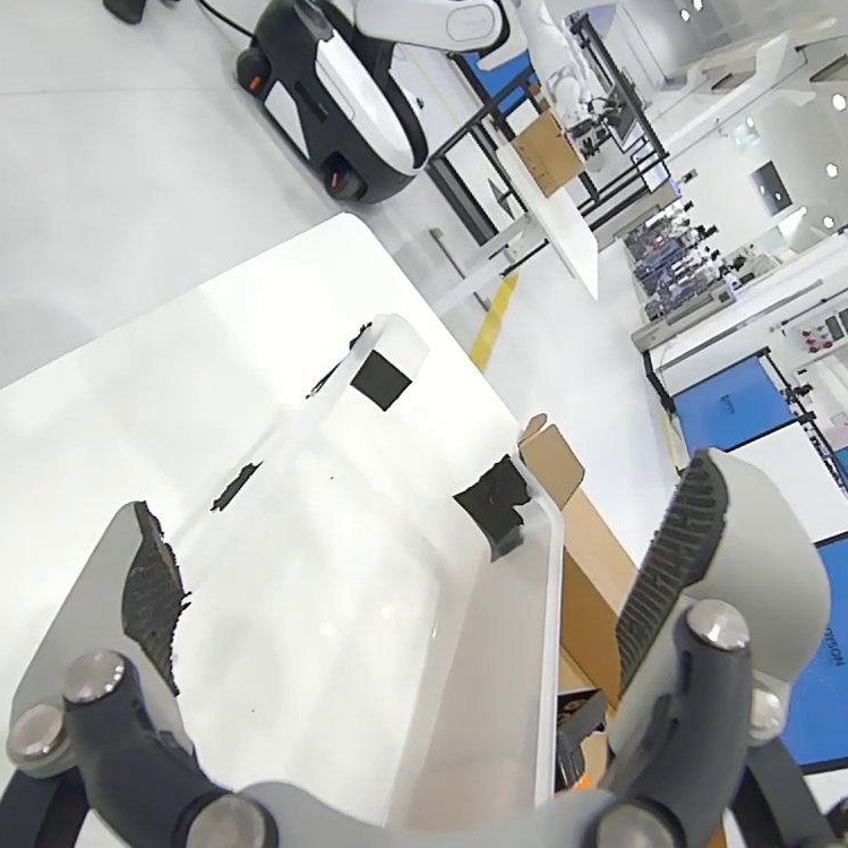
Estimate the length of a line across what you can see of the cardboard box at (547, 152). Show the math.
Real span ≈ 18.7 cm
Opposite edges: (529, 123), (566, 183)
Span in pixels = √((566 - 529)² + (183 - 123)²) = 70 px
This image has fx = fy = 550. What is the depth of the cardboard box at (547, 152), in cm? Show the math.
Distance = focal length · real span / span in pixels = 550 · 18.7 / 70 = 146.9 cm
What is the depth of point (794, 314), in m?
4.873
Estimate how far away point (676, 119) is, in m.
5.185
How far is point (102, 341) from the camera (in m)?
0.280
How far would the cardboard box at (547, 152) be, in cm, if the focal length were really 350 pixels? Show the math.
Distance = focal length · real span / span in pixels = 350 · 18.7 / 70 = 93.5 cm
